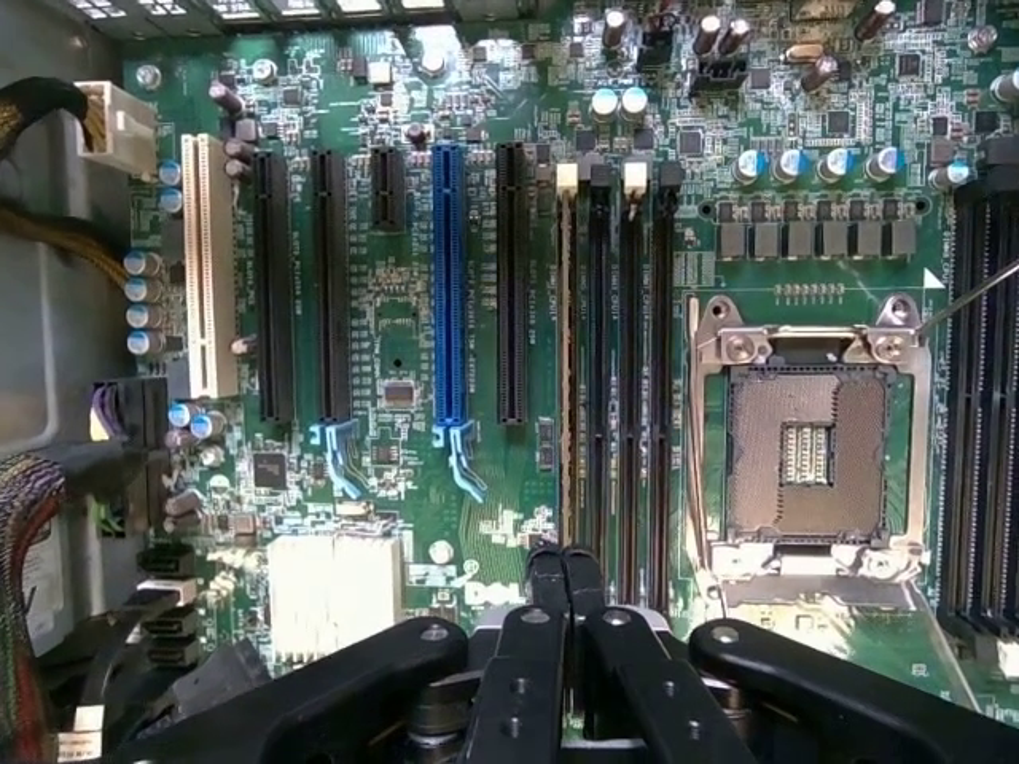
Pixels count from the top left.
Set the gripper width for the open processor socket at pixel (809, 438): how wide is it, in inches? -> About 3.0 in across.
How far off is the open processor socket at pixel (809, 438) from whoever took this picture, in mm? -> Looks like 204 mm.
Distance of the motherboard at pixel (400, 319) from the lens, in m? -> Roughly 0.214 m.
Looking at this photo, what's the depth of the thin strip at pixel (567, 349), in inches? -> 8.2 in or so.
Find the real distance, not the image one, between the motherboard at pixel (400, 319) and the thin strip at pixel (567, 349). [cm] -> That's roughly 5.8 cm.
